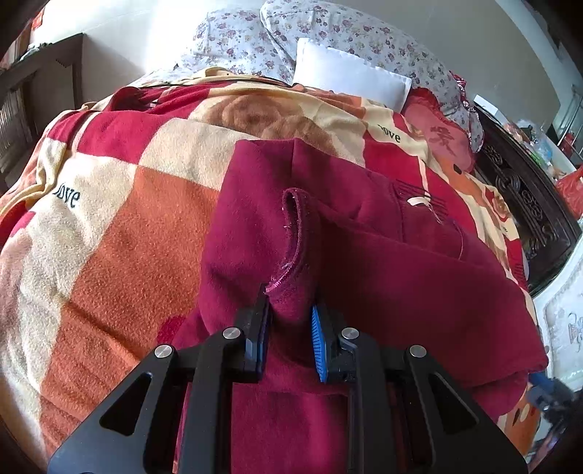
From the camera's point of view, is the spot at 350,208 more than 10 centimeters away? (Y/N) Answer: Y
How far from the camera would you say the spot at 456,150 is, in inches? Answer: Its depth is about 23.9 inches.
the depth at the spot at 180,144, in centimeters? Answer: Depth: 16.9 centimeters.
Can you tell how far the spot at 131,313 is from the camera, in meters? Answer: It's roughly 0.119 meters from the lens.
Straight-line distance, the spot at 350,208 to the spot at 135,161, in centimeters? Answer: Around 19.3 centimeters, point to point.
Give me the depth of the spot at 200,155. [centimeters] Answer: 17.0 centimeters, roughly.
